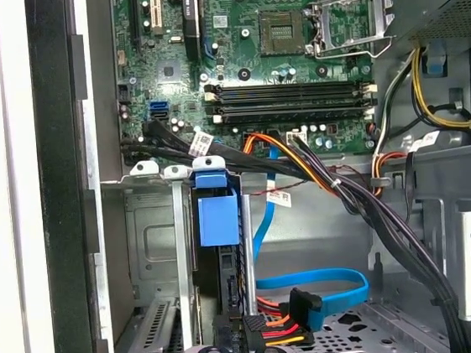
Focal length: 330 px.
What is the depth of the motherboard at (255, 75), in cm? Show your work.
True size: about 24.4 cm
Opposite edges: (117, 75), (371, 75)
Size in pixels = 371 - 117 = 254 px
Distance from the camera = focal length * true size / size in pixels = 330 * 24.4 / 254 = 31.7 cm
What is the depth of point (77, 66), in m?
0.162
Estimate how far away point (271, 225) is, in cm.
34.1
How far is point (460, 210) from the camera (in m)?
0.224
